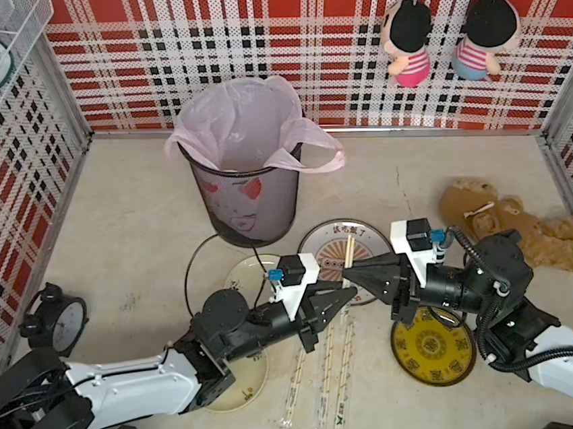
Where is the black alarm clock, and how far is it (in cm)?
(53, 320), 82.5 cm
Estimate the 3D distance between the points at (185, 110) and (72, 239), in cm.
42.3
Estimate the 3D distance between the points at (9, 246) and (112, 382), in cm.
60.8
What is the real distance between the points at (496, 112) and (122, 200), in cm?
92.9
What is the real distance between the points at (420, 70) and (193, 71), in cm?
51.9
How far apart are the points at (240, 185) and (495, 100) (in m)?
0.728
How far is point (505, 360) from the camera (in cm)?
59.8
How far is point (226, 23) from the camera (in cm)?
105.4
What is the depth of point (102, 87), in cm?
117.6
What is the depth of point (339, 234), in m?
1.037
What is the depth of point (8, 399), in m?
0.452
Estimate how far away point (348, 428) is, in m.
0.806
